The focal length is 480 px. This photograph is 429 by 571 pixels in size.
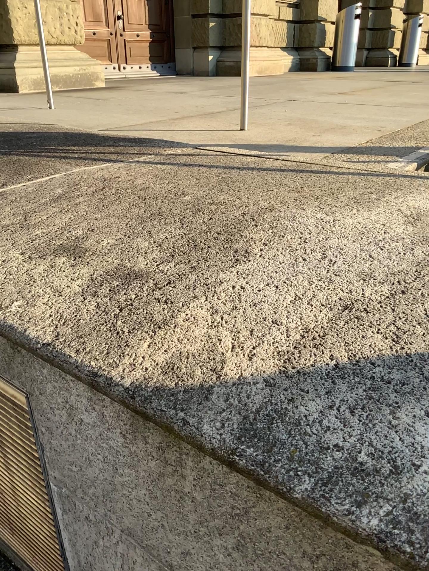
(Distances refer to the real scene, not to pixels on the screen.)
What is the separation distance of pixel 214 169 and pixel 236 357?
1.10m

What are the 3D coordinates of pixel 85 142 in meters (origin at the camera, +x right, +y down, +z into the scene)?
(-0.59, -0.62, 2.17)

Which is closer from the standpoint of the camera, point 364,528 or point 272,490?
point 364,528

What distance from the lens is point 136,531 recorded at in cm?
100

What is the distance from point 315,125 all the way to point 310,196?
1769 millimetres

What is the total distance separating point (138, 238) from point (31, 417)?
1.71 feet

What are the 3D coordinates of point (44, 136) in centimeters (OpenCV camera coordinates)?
(-83, -70, 232)

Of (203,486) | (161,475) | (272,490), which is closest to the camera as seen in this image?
(272,490)

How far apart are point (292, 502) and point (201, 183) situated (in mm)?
1116

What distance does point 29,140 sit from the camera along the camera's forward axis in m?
2.21

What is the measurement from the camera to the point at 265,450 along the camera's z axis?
0.51 metres

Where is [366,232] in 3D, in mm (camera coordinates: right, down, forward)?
(337, -105, 1049)

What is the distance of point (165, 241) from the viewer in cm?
103

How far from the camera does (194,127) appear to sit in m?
2.79

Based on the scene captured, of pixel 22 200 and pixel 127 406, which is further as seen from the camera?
pixel 22 200

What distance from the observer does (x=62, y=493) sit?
1.20m

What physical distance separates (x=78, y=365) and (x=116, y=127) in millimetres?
2368

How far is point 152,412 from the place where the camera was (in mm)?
581

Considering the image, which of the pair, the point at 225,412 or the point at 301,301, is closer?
the point at 225,412

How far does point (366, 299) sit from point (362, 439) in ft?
1.04

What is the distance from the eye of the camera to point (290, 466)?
489 mm

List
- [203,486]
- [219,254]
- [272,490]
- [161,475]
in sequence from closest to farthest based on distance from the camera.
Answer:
[272,490] < [203,486] < [161,475] < [219,254]

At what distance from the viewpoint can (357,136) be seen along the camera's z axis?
2.50 metres
